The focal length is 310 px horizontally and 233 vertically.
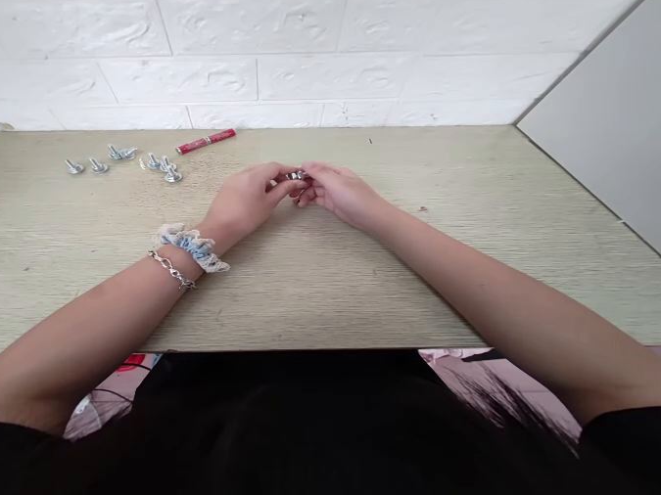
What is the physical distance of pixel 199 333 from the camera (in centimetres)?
26.6

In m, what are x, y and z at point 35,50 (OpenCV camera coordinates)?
(-0.344, -0.306, 0.267)

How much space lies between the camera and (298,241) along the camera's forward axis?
339mm

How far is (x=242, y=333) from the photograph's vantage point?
0.274 metres

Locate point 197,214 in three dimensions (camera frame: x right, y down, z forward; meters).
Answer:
(-0.155, -0.050, 0.341)

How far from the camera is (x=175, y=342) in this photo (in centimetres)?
25.9

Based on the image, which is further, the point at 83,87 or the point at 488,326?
the point at 83,87

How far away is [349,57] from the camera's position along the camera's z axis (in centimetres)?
36.8

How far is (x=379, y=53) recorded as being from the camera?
37.2cm

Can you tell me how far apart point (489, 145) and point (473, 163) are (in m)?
0.073

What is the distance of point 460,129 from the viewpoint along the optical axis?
0.530 meters

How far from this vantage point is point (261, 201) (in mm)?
287

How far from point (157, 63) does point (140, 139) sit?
0.142 metres

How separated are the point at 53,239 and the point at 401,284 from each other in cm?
37.5

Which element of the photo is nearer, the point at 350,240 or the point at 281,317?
the point at 281,317

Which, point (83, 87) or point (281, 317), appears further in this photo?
point (83, 87)

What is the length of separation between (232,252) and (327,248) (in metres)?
0.101

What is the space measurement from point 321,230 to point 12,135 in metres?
0.521

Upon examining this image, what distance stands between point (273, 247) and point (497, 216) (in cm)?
26.8

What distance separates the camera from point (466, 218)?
404 millimetres

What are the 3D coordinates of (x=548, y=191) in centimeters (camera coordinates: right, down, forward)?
(26.6, -9.8, 45.6)
